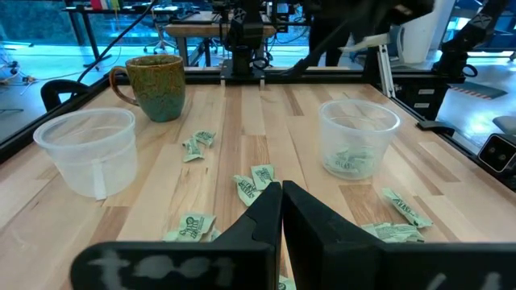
Prompt: Measured horizontally, which is nearer the right border of the photo: the cup or the green packet at (x=416, y=220)?
Response: the green packet

Prompt: If a divider is placed between the green packet at (x=416, y=220) and the cup, on which side of it in the image does the green packet at (x=416, y=220) end up, left or right?
Response: right

Prompt: Cropping in from just one edge, from which edge, top or bottom, would the green packet at (x=416, y=220) survive longer than the cup?
Response: top

Prompt: Would the green packet at (x=416, y=220) take up more of the picture if it were relocated to the cup's position?
Response: no

